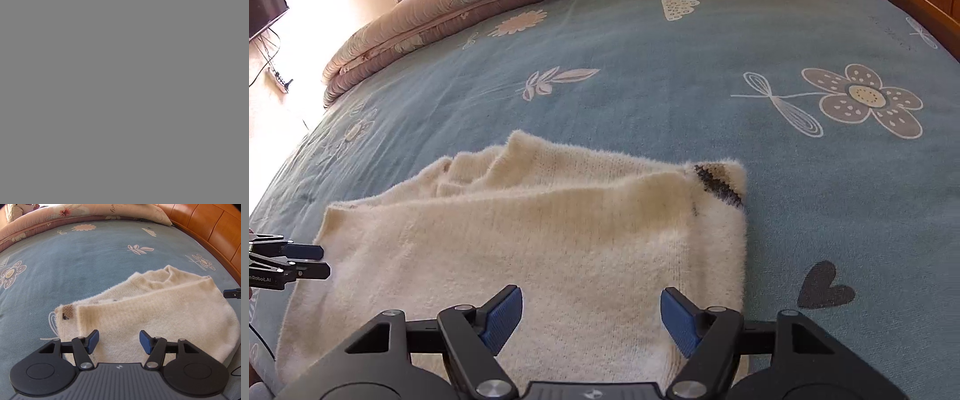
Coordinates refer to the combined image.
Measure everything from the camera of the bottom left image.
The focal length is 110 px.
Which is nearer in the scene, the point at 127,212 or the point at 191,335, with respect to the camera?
the point at 191,335

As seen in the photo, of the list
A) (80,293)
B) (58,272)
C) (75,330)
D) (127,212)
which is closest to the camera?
(75,330)

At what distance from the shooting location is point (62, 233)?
0.43 meters

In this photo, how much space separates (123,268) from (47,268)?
0.24m

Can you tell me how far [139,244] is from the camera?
414 mm

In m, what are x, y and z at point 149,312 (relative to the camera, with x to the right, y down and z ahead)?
(0.056, 0.011, 0.201)

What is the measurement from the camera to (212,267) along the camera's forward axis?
446 mm

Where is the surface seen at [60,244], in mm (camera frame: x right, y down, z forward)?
(-245, -258, 370)

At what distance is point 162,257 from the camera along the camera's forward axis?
0.38 meters

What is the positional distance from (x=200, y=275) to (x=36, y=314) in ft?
1.86

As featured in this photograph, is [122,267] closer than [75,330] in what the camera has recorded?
No

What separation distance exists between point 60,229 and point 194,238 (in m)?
1.00

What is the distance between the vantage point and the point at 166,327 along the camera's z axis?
7.43 inches

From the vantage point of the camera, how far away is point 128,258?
0.34 metres

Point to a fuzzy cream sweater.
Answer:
(150, 312)

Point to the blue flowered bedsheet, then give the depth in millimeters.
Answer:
(75, 264), 298 millimeters

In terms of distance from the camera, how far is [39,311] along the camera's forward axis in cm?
20.2

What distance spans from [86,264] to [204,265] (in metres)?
0.56

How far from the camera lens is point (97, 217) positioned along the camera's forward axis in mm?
535

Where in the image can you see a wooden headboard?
(211, 226)
